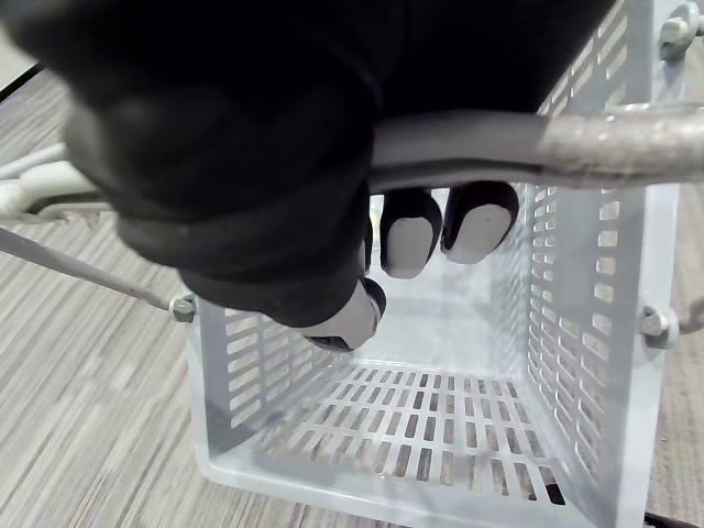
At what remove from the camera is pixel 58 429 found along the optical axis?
0.698 meters

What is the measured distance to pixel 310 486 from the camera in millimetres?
217

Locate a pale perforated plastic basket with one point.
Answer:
(571,319)

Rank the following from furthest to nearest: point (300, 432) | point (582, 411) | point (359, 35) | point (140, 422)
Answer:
1. point (140, 422)
2. point (300, 432)
3. point (582, 411)
4. point (359, 35)

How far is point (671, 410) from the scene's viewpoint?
17.12 inches

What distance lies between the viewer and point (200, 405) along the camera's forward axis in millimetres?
230

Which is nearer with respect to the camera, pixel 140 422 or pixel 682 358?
pixel 682 358

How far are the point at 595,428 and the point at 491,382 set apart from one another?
0.161m

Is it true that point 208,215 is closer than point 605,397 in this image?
Yes

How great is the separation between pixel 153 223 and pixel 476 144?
0.184 feet

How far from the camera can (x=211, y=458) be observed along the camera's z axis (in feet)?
0.762

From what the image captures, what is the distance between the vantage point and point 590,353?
0.186 metres

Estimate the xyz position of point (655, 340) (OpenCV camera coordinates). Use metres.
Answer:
(0.130, 0.026, 0.137)

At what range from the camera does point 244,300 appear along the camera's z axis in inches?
2.91

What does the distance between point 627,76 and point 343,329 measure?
0.552ft

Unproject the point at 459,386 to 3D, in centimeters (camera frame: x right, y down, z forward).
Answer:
(11.6, 11.0, 33.2)

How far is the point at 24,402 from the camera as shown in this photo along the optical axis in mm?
766

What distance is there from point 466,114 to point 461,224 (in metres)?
0.034
